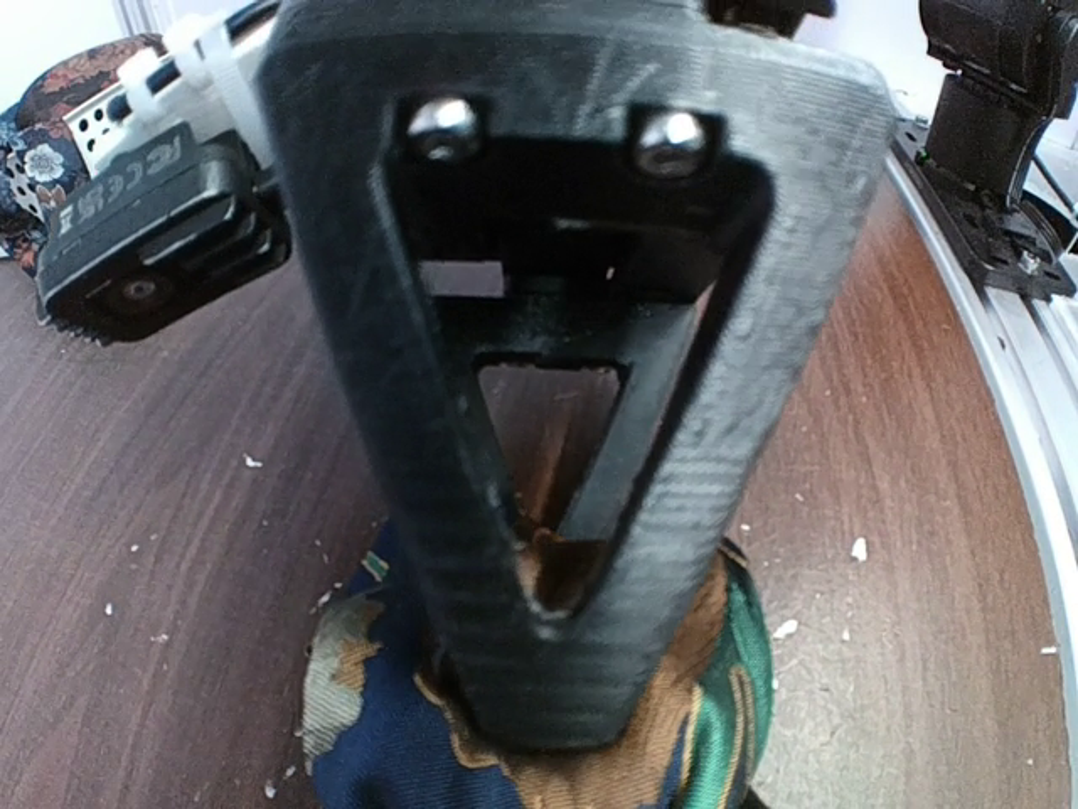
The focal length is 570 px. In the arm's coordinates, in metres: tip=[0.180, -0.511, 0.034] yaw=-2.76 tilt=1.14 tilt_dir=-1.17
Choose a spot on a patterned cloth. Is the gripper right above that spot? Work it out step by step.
Patterned cloth: pixel (391, 742)
Where the gripper would land: (559, 715)
Error right in the image ≈ -0.016 m
Error up in the image ≈ -0.013 m
Image right, in the arm's axes = (cos(yaw), sin(yaw)) = (cos(-2.76), sin(-2.76)) = (-0.928, -0.372)
Image up, in the arm's axes = (-sin(yaw), cos(yaw)) = (0.372, -0.928)
Move = error right × image right + error up × image up = -0.016 × (-0.928, -0.372) + (-0.013) × (0.372, -0.928) = (0.010, 0.018) m
Target = tip + move = (0.180, -0.511) + (0.010, 0.018) = (0.190, -0.493) m
Length of the move = √(0.010² + 0.018²) = 0.021 m
Lined up (within 0.02 m)? 0.021 ≥ 0.02, so no
